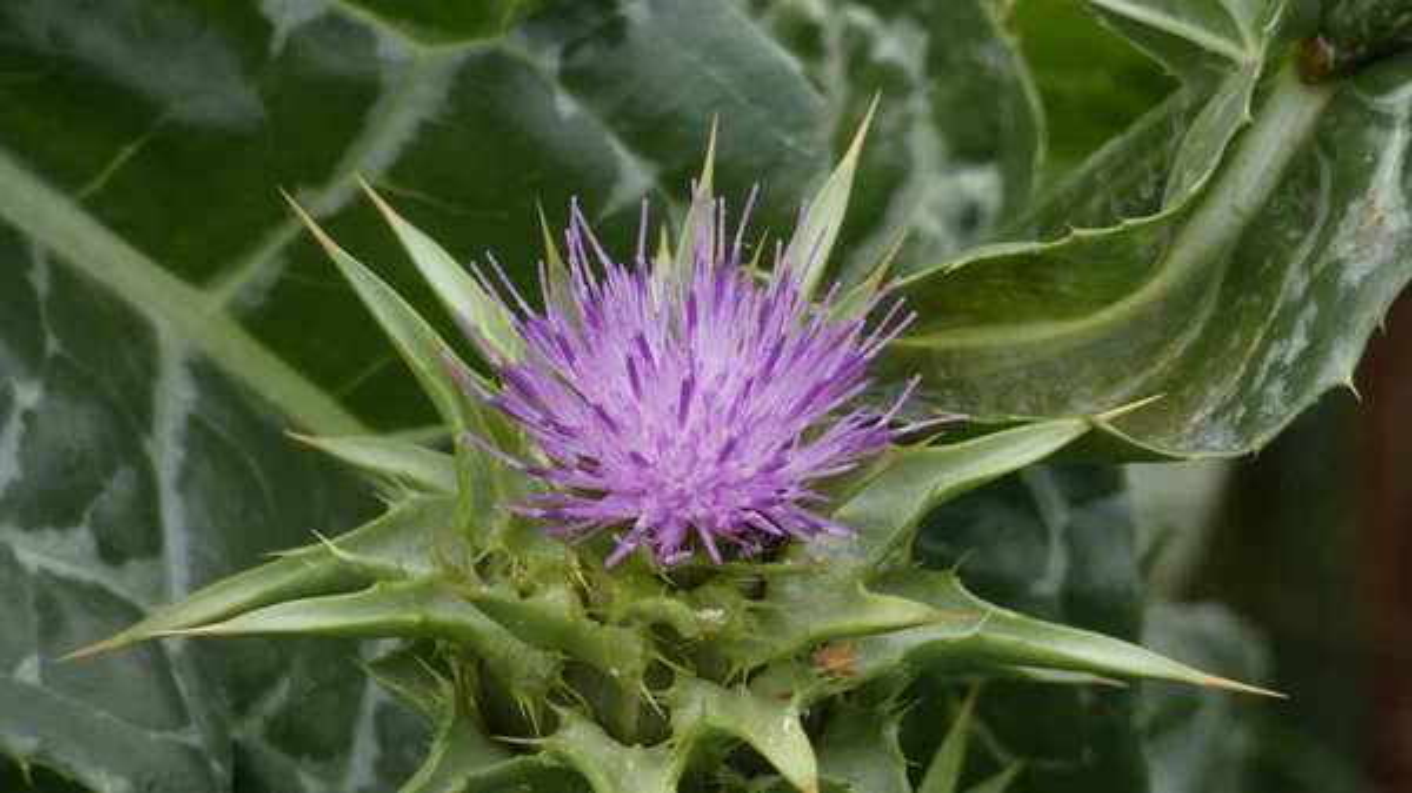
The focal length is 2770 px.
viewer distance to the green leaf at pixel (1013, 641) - 22.6 centimeters
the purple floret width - 4.0 centimeters
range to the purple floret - 23.3 centimeters
